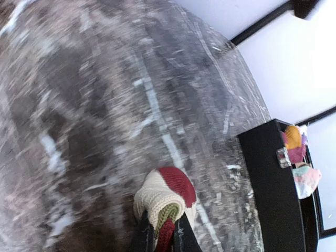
Which one is closer up, pixel [55, 115] or the sock at [167, 196]?

The sock at [167, 196]

From where the camera stands, is pixel [138, 202] or pixel [225, 154] closer?

Pixel [138, 202]

Estimate how far from the lens pixel [42, 191] is.

3.7 in

I'm checking: pixel [87, 185] further than 8.9 in from the camera? Write 1 for yes and 0 for no.

0

Please give distance of the sock at [167, 196] from pixel [87, 185].

2.6 in

which is nearer, pixel [274, 71] or pixel [98, 222]

Pixel [98, 222]

Taking depth into account, what's the distance between pixel [42, 191] and pixel [138, 202]?

2.5 in

